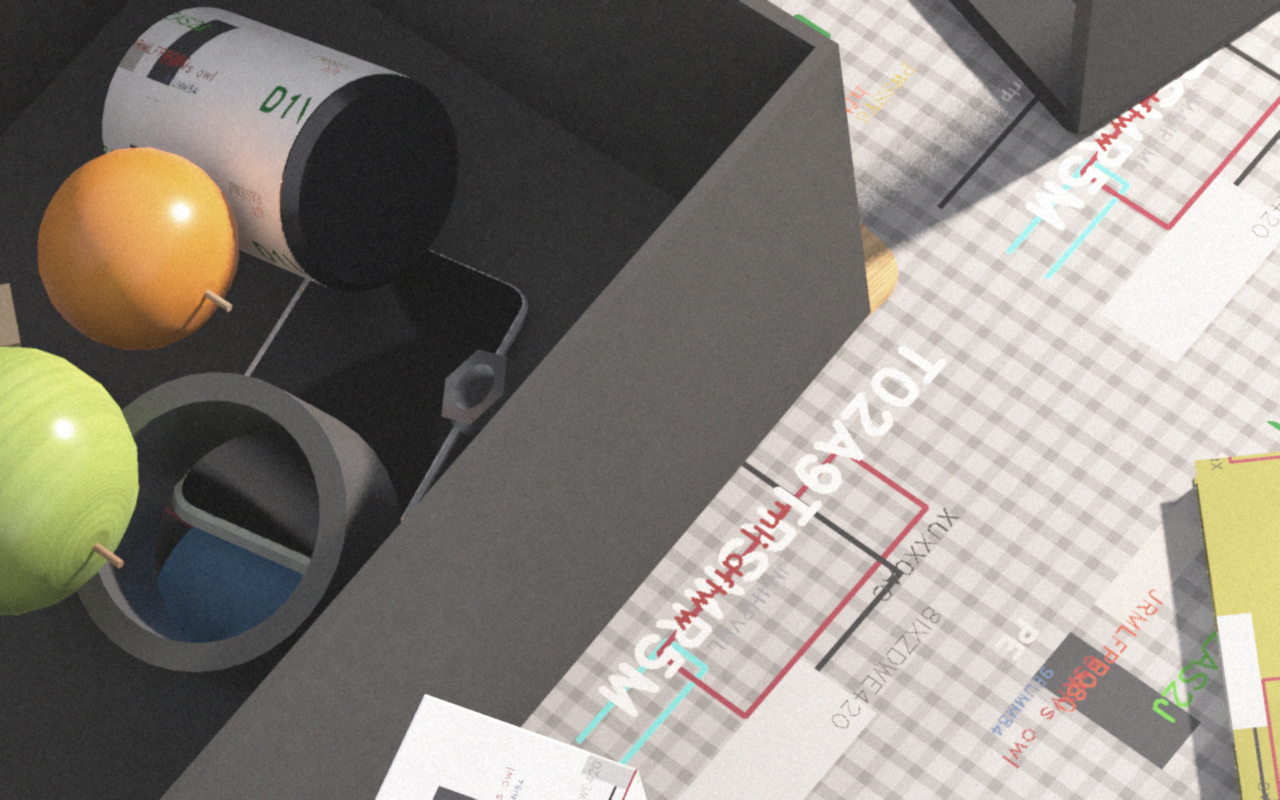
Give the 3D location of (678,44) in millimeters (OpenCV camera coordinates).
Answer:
(12, -114, 1357)

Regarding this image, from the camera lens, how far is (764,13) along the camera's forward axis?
1296 mm

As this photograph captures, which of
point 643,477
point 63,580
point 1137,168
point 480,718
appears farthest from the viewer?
point 1137,168

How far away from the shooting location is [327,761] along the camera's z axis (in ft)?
4.151

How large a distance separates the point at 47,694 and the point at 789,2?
0.359 meters

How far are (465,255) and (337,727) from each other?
0.831ft

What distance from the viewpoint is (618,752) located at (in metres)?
1.373

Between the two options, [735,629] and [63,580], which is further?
[735,629]

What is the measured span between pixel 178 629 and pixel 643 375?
0.571 feet

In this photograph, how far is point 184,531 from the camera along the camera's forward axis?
136.5 cm

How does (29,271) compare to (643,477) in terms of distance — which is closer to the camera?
(643,477)

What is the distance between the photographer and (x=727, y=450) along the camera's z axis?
1.397 metres

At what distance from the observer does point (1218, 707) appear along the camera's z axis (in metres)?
1.358

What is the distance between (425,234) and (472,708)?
0.554 feet

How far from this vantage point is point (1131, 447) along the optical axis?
4.607 feet

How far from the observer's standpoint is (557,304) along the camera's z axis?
4.753 ft

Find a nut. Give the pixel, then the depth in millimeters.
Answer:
(480, 390), 1401 millimeters

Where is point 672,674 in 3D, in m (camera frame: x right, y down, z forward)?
(0.011, 0.090, 1.384)
